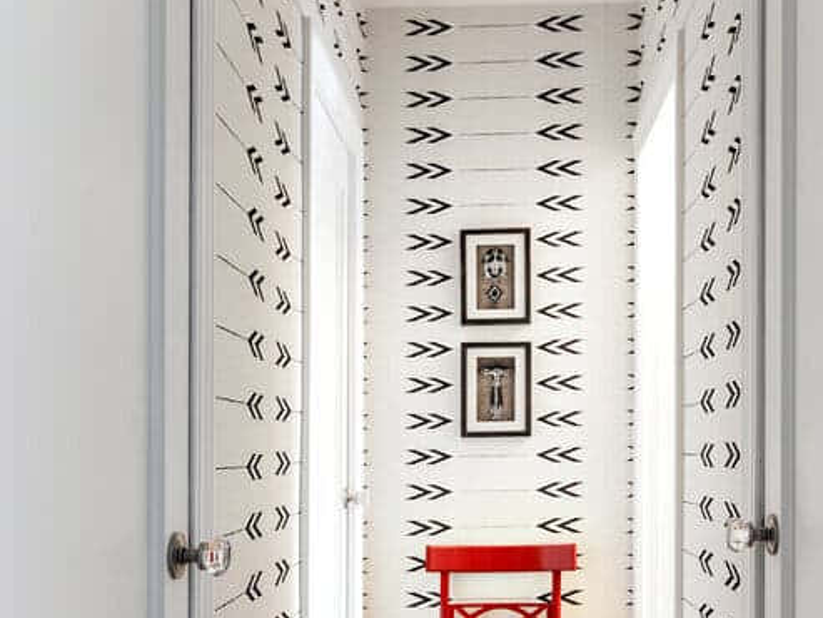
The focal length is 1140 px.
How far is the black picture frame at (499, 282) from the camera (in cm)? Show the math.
Opposite edges: (495, 228), (495, 324)
Physical size ~ 30.6 cm
Apparent size = 324 - 228 = 96 px
Depth = focal length * physical size / apparent size = 1140 * 30.6 / 96 = 363.4 cm
